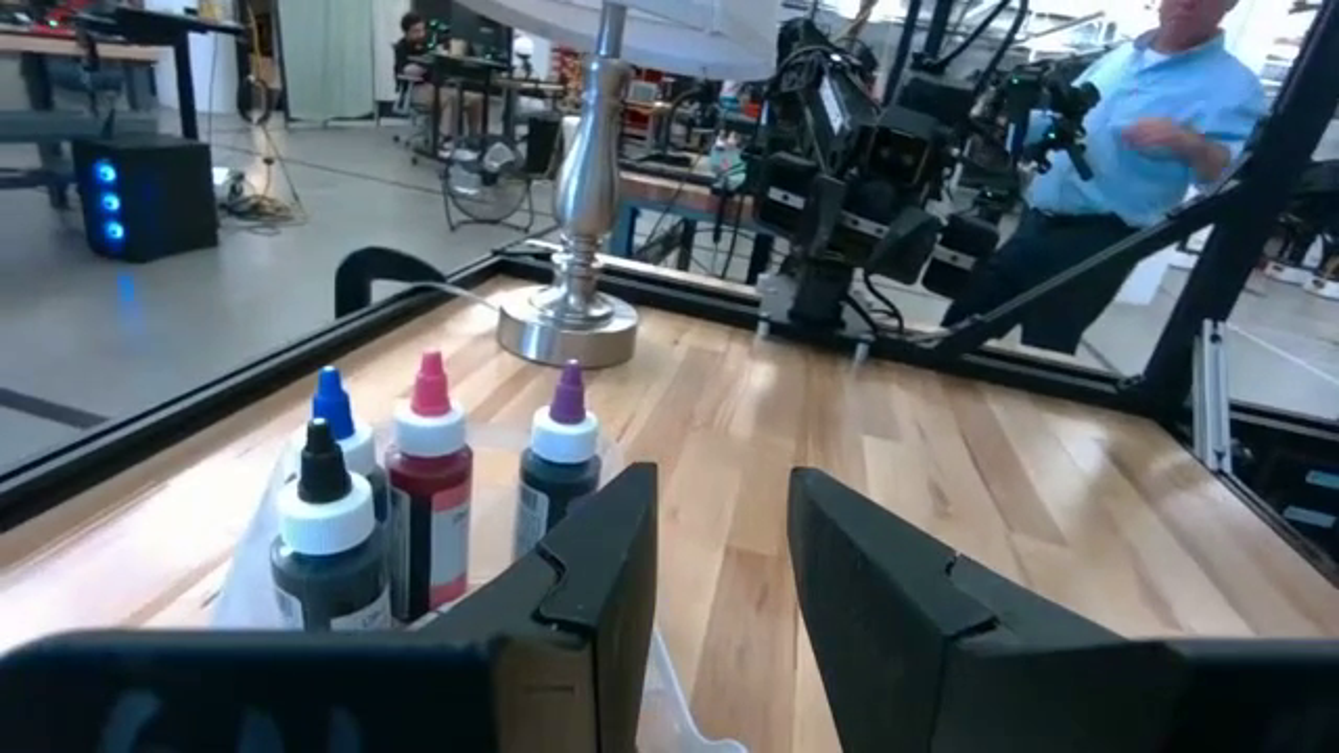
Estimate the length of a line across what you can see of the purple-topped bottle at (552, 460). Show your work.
True size ≈ 3.2 cm
Endpoints: (522, 458), (599, 465)
Apparent size = √((599 - 522)² + (465 - 458)²) = 77 px
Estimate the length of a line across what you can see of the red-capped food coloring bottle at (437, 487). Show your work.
True size ≈ 2.9 cm
Endpoints: (392, 487), (469, 487)
Apparent size = 469 - 392 = 77 px
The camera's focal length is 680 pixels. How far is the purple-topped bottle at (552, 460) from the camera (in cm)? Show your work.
Distance = focal length · true size / apparent size = 680 · 3.2 / 77 = 28.3 cm
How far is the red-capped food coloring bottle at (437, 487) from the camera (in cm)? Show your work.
Distance = focal length · true size / apparent size = 680 · 2.9 / 77 = 25.6 cm
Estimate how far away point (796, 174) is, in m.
0.563
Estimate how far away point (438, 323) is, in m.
0.631
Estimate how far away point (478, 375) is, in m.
0.543
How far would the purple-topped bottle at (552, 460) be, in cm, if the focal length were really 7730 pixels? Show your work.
Distance = focal length · true size / apparent size = 7730 · 3.2 / 77 = 321.2 cm
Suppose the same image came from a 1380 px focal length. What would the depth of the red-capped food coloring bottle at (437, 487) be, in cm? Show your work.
Distance = focal length · true size / apparent size = 1380 · 2.9 / 77 = 52.0 cm
